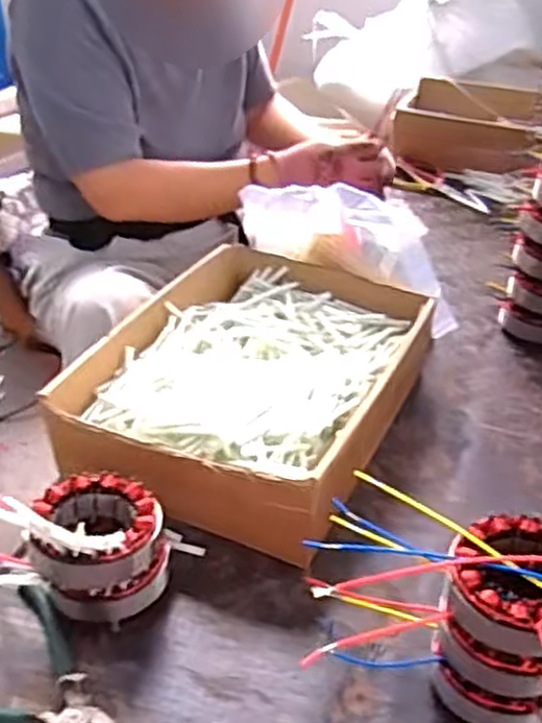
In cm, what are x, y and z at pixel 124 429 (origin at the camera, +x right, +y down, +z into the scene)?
(-11.6, 5.5, 61.6)

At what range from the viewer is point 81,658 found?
20.29 inches

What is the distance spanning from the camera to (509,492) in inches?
25.53

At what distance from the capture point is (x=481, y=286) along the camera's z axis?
93.7cm

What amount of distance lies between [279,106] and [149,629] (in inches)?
34.51

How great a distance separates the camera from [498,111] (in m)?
1.348

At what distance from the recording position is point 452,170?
1.213 m

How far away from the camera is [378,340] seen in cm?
73.6

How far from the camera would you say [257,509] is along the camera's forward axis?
0.550 meters

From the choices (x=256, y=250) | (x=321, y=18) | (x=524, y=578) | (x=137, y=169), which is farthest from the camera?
(x=321, y=18)

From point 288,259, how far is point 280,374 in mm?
202

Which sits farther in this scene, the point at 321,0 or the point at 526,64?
the point at 321,0

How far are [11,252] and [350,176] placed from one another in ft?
1.842

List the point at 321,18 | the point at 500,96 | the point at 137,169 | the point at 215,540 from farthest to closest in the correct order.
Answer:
the point at 321,18 → the point at 500,96 → the point at 137,169 → the point at 215,540

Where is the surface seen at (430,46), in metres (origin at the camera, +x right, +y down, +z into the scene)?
(0.301, -0.589, 1.433)

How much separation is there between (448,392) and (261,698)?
378 millimetres

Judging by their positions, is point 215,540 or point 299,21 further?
point 299,21

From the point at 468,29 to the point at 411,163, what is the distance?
422 millimetres

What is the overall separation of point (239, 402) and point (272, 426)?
1.52 inches

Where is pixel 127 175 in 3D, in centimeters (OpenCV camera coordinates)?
(-16.9, -22.0, 93.0)

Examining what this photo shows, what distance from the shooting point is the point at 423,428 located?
715 mm

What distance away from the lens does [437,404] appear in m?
0.743
